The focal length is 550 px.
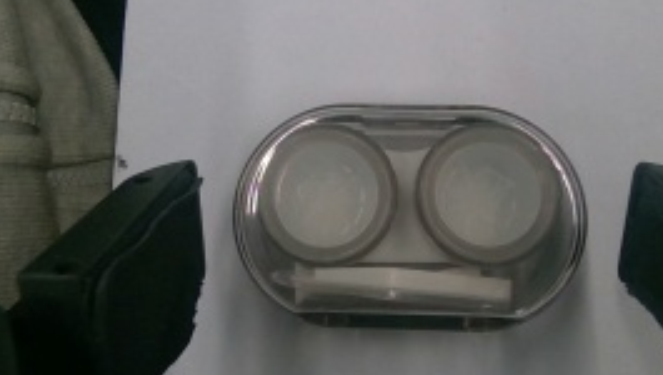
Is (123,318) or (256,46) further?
(256,46)

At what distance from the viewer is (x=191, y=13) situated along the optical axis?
127 mm

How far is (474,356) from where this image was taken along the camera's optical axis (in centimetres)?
11.3

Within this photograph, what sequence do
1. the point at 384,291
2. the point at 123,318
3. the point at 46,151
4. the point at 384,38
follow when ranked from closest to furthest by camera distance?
the point at 123,318 < the point at 384,291 < the point at 384,38 < the point at 46,151

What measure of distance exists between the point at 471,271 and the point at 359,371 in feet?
0.110

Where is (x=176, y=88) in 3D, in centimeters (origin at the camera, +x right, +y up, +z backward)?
(-3.5, 2.3, -12.5)

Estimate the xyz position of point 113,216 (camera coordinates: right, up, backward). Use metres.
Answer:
(-0.029, -0.004, -0.074)

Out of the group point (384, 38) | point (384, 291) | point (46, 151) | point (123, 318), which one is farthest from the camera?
point (46, 151)

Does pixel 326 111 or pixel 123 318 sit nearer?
pixel 123 318

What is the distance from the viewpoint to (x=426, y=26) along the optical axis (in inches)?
4.75

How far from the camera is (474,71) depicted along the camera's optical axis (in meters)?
0.118

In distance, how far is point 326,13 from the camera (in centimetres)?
12.3

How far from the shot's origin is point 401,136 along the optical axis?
105 mm

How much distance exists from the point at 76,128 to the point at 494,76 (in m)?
0.153

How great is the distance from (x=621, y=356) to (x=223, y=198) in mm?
89

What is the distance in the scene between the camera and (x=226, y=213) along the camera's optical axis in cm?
12.1

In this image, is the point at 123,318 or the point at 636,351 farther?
the point at 636,351

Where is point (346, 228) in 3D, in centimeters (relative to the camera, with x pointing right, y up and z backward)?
(0.3, -0.7, -10.1)

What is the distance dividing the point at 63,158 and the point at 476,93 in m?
0.148

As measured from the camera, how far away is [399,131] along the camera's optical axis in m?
0.105

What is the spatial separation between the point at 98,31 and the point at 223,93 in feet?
0.372

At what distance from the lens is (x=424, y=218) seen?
99mm
